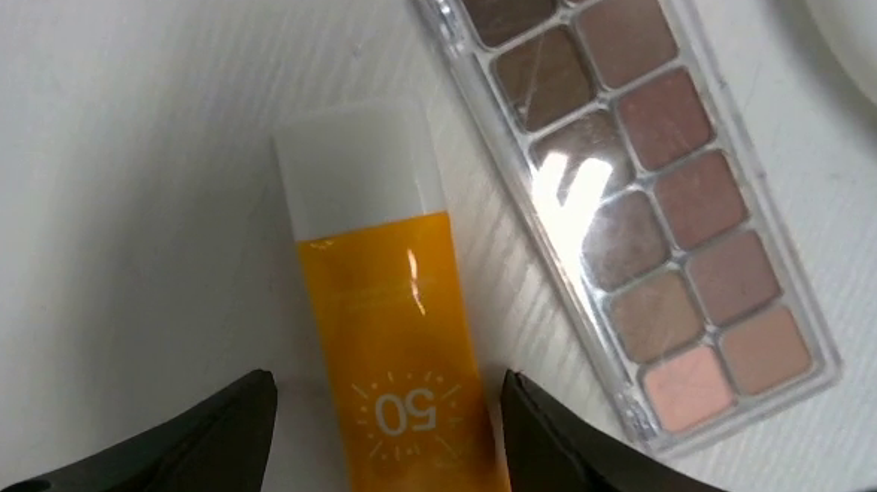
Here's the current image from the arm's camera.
The arm must reach the long brown-pink palette near (x=634, y=191), starting from the orange white-capped tube near (x=390, y=401); which direction across the image is that, left or right?
right
If the long brown-pink palette near (x=634, y=191) is dragged toward the orange white-capped tube near (x=390, y=401), which side of the long brown-pink palette near (x=634, y=191) trails, left or right?
right
Once the picture is rotated 180 degrees, which would have the smaller top-origin y pixel value, the long brown-pink palette near (x=634, y=191) or the orange white-capped tube near (x=390, y=401)?
the orange white-capped tube
In a y-up frame laid over the photo, is the y component of the offset vector from the long brown-pink palette near (x=634, y=191) toward the orange white-capped tube near (x=390, y=401) positive or negative?
negative
